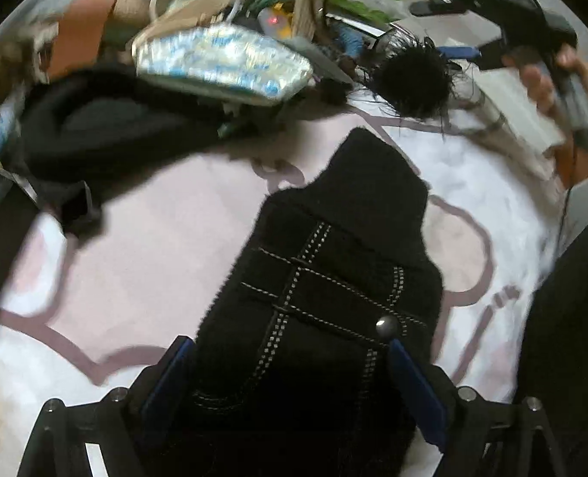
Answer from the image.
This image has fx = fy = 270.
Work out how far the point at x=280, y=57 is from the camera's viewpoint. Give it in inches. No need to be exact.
around 5 in
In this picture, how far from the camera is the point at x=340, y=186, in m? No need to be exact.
around 0.15 m
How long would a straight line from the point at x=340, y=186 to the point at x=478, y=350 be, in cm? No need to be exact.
around 14 cm
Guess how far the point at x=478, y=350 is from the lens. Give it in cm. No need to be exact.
around 14 cm
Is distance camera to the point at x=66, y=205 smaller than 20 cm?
yes
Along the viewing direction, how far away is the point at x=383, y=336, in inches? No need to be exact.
around 4 in
